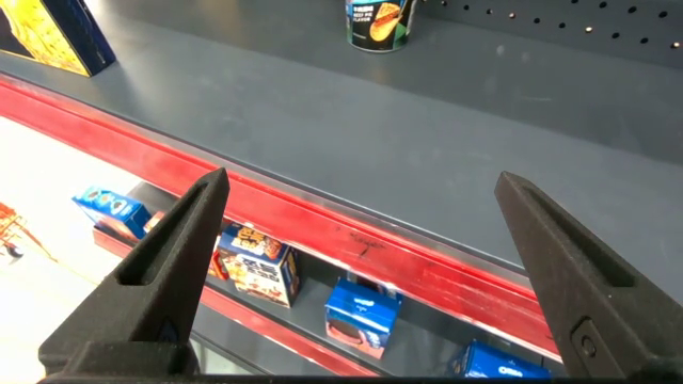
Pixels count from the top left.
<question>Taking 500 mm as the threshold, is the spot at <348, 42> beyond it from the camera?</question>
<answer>Nope.</answer>
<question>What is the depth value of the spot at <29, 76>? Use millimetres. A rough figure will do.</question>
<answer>Around 345 mm.</answer>
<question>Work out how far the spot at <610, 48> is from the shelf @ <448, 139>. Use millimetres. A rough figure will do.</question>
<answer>Around 234 mm.</answer>
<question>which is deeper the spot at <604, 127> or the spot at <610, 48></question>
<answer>The spot at <610, 48>.</answer>
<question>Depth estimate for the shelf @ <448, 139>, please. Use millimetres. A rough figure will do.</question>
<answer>Around 313 mm.</answer>
